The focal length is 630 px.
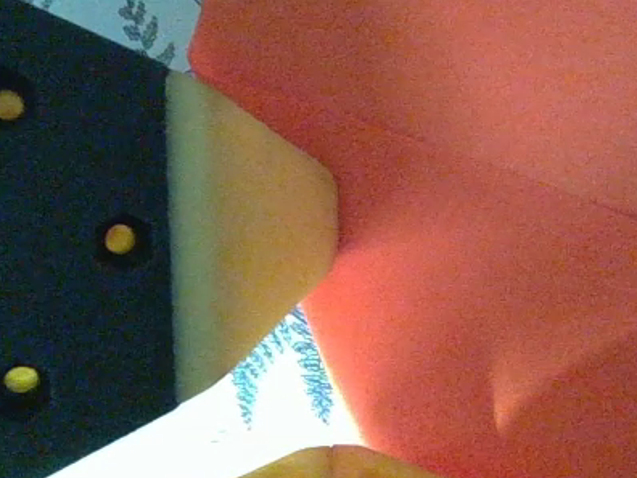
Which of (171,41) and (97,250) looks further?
(171,41)

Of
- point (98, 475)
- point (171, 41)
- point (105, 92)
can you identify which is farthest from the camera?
point (98, 475)

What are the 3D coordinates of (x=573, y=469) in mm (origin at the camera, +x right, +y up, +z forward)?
(35, -32, 86)

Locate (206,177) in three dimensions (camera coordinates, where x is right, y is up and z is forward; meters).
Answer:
(-0.012, 0.006, 0.066)

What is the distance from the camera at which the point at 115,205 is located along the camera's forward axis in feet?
0.20

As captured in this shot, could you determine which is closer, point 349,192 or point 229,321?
point 229,321

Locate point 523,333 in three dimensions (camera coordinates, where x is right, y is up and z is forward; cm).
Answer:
(2.8, -1.3, 8.6)

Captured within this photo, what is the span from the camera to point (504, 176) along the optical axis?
0.08 metres

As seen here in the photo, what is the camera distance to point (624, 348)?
0.08 meters

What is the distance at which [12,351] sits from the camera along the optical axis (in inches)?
2.31

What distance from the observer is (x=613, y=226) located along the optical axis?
7.6 cm

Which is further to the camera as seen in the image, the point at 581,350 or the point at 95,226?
the point at 581,350

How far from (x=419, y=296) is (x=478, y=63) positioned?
3.5 cm

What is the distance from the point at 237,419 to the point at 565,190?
0.255 ft

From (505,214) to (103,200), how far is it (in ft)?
0.17

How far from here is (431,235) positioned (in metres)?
0.09

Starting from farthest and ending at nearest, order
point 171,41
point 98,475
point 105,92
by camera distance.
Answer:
point 98,475 > point 171,41 > point 105,92

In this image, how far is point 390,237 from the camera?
95 millimetres

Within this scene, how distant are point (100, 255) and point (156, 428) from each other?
0.09 meters

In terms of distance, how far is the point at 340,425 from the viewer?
0.11 m

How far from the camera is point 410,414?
3.93 inches

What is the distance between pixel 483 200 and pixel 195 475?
0.09 metres
